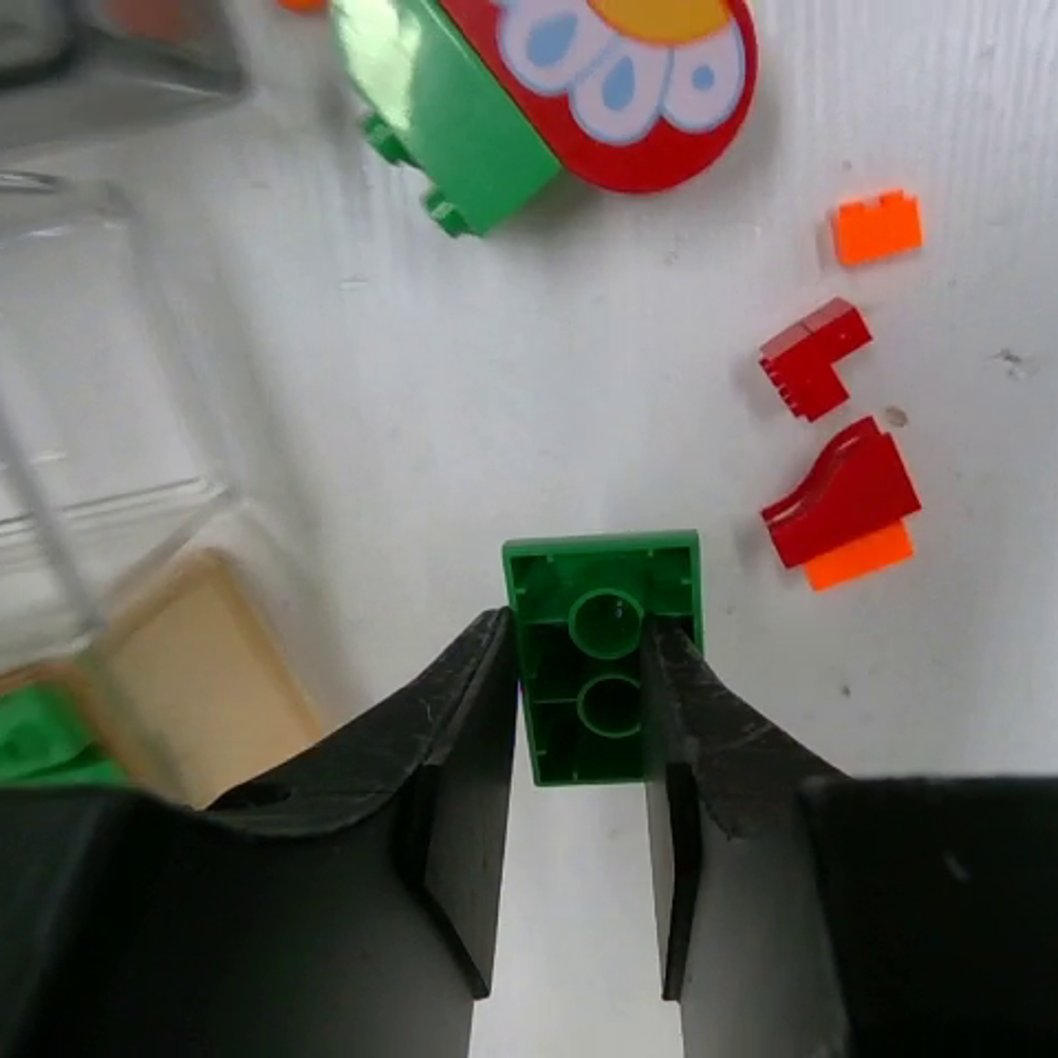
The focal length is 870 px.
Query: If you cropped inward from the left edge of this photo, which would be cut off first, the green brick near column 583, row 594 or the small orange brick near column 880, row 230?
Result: The green brick
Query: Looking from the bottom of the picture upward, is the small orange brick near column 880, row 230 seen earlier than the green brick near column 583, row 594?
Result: No
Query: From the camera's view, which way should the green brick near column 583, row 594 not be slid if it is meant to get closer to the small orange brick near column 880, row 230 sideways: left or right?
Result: Left
